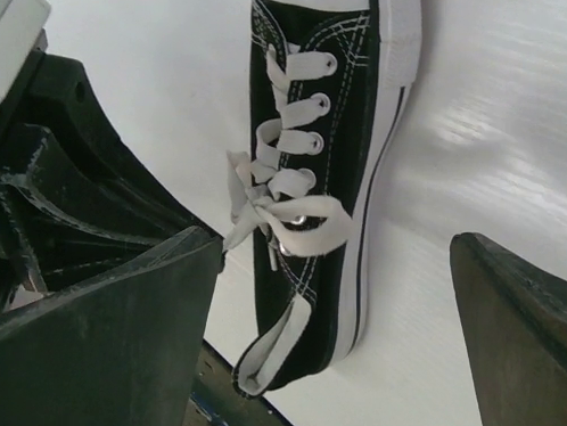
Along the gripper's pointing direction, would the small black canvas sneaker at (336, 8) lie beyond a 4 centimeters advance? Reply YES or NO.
YES

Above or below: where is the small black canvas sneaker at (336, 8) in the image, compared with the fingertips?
above

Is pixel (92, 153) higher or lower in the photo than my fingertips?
higher

